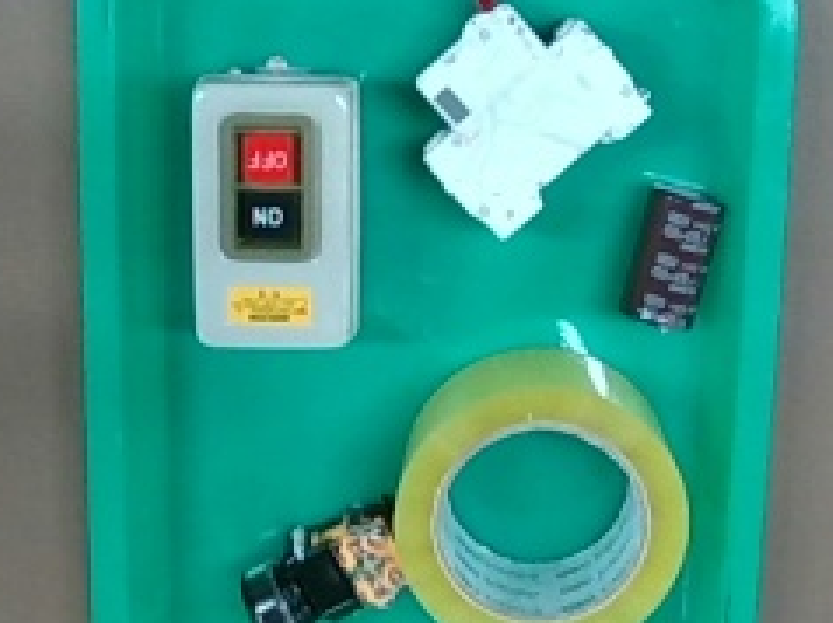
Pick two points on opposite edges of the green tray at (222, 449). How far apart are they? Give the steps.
Actual size: about 26.2 cm
Edge pixels: (85, 320), (775, 334)
Size in the image = sqrt((775 - 85)^2 + (334 - 320)^2) = 690 px
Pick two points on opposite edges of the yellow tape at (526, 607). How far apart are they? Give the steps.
Actual size: about 10.9 cm
Edge pixels: (397, 505), (687, 505)
Size in the image = 687 - 397 = 290 px
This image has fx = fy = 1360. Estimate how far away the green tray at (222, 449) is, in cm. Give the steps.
Depth = focal length * actual size / size in the image = 1360 * 26.2 / 690 = 51.6 cm
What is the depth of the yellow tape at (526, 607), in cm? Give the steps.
Depth = focal length * actual size / size in the image = 1360 * 10.9 / 290 = 51.1 cm
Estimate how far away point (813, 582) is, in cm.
56.6
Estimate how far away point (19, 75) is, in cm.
52.5
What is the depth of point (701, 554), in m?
0.551
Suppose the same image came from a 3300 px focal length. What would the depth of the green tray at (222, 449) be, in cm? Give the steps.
Depth = focal length * actual size / size in the image = 3300 * 26.2 / 690 = 125.3 cm
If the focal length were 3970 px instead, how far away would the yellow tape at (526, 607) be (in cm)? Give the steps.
Depth = focal length * actual size / size in the image = 3970 * 10.9 / 290 = 149.2 cm
